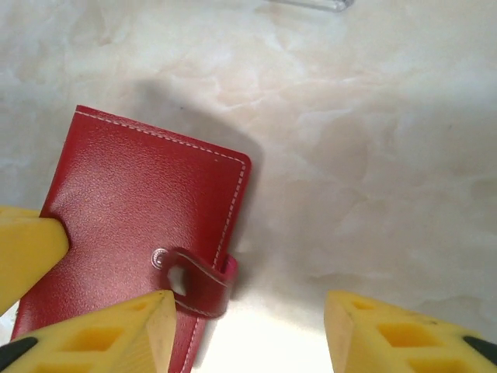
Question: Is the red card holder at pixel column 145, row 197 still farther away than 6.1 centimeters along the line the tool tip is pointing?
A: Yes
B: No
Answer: B

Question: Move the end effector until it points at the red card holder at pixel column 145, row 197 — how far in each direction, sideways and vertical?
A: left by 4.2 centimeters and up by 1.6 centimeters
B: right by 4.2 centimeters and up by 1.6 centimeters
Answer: A

